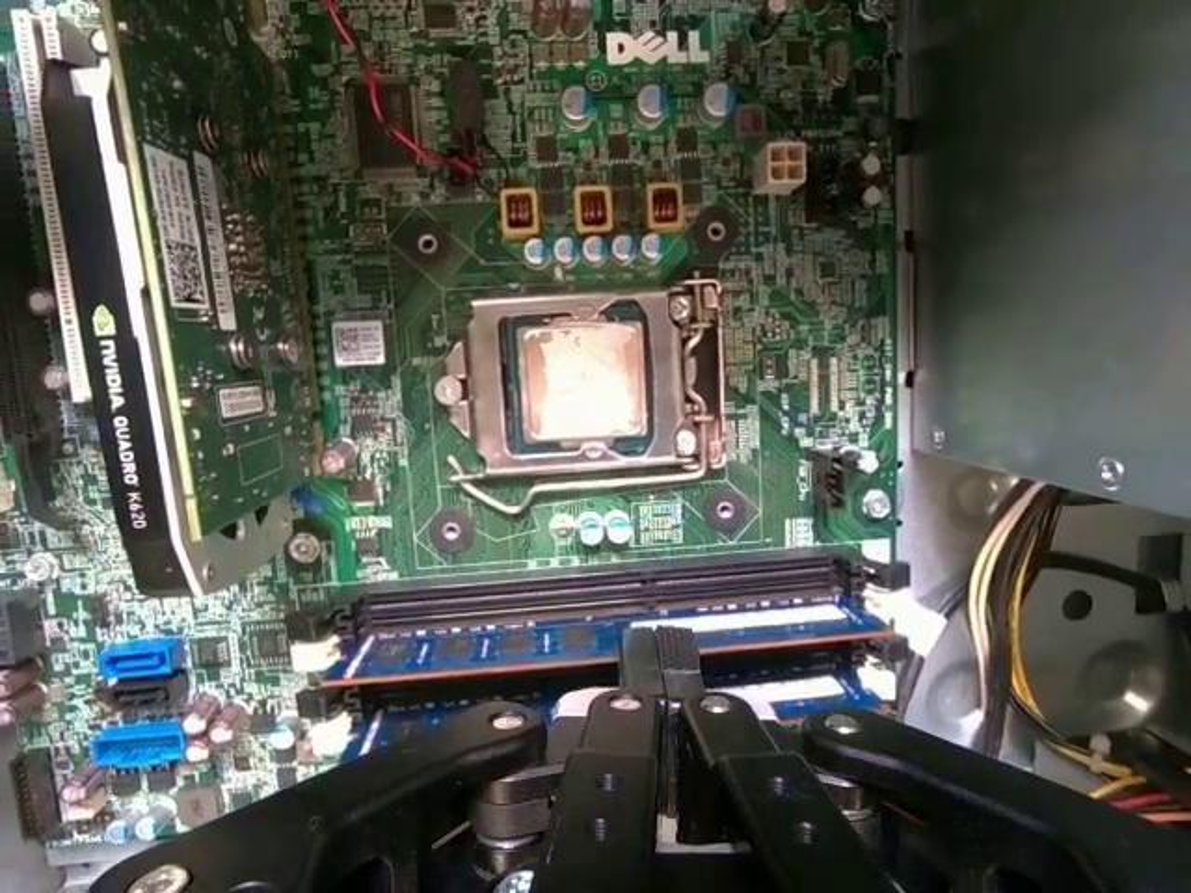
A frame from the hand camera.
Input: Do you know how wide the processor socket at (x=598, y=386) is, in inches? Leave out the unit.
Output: 2.0
